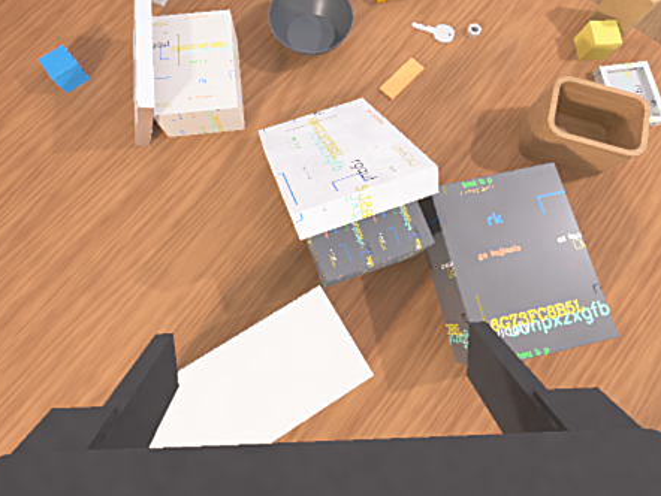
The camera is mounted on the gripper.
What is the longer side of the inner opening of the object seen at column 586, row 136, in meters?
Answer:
0.100 m
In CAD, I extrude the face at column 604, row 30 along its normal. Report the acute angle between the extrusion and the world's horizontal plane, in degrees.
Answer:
90 degrees
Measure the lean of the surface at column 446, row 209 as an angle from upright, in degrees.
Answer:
89 degrees
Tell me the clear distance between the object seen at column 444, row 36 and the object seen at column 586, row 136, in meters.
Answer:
0.140 m
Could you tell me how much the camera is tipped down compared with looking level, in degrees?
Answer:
80 degrees
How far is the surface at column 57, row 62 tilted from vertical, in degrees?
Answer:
90 degrees
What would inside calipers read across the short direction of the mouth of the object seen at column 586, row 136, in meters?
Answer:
0.068 m
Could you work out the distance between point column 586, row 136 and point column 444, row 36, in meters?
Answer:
0.230 m
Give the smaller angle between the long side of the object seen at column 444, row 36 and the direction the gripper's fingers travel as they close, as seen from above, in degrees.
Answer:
22 degrees
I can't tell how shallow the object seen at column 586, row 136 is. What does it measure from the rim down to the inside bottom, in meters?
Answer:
0.065 m
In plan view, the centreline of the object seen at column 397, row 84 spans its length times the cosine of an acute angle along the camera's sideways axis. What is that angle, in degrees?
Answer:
46 degrees
